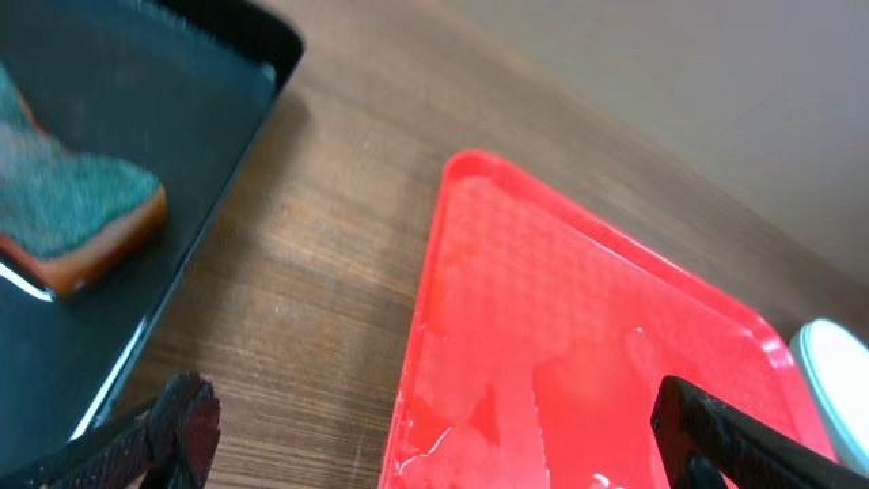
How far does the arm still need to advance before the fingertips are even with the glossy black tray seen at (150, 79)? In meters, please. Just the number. 0.177
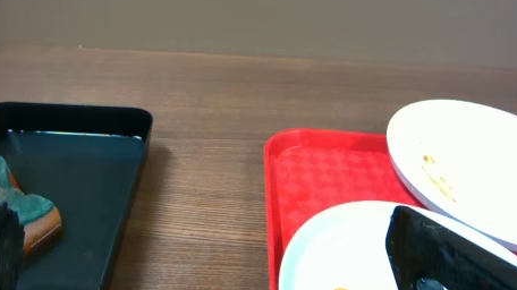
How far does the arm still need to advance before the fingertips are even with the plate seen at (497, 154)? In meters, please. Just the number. 0.239
